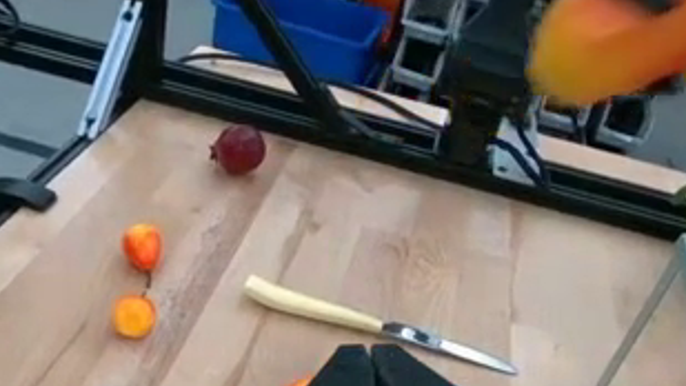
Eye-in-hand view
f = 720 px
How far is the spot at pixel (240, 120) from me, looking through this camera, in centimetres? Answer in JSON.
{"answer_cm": 78.9}

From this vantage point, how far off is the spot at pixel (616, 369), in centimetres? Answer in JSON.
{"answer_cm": 51.4}

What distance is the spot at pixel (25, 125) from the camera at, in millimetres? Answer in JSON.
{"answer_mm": 2275}

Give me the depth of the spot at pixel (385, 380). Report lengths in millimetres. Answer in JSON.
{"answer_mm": 90}

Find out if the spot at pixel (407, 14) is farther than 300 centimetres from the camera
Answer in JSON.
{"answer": false}

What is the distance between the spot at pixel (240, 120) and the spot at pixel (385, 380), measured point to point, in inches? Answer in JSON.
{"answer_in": 28.2}

